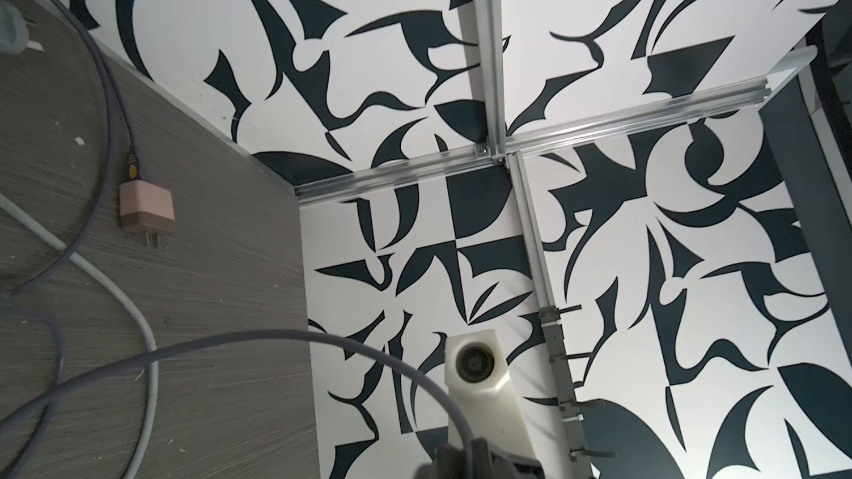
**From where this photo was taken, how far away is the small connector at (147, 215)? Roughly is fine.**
The small connector at (147, 215) sits about 38cm away.

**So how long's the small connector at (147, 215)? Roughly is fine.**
It measures roughly 6cm.

